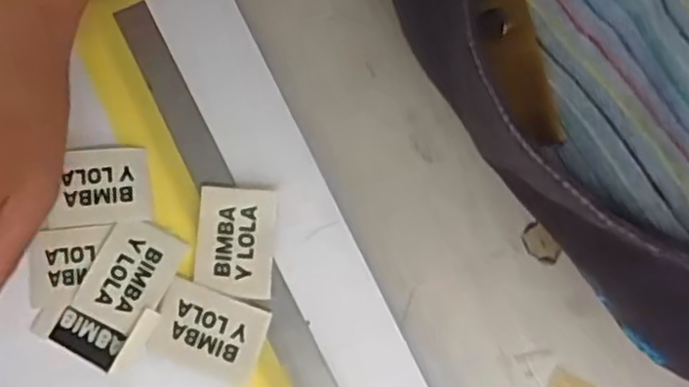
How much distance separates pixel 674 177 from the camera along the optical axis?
240 mm

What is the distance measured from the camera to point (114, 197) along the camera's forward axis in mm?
303

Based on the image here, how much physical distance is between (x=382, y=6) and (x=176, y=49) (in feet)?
0.364

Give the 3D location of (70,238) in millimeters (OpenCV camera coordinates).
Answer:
(-124, 21, 299)

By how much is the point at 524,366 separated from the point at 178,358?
6.27 inches

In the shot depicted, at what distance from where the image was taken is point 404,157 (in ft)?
1.132

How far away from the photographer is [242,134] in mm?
326

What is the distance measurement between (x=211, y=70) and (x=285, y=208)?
0.081m

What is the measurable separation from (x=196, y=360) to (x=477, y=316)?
13.3cm

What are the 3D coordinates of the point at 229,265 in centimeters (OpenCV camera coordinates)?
(-5.2, 3.2, 30.8)

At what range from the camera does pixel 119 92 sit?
0.318m

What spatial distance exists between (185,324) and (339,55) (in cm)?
15.5

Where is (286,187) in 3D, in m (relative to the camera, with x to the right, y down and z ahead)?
(-0.027, -0.003, 0.316)

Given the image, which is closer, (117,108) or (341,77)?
(117,108)

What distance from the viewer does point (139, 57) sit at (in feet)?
1.063

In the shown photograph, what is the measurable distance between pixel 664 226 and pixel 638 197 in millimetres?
12

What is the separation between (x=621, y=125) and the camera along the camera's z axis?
246 mm

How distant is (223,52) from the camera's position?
33.8cm

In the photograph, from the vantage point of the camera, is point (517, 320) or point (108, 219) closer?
point (108, 219)

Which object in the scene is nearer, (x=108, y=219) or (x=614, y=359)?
(x=108, y=219)

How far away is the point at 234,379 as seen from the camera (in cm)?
30.0
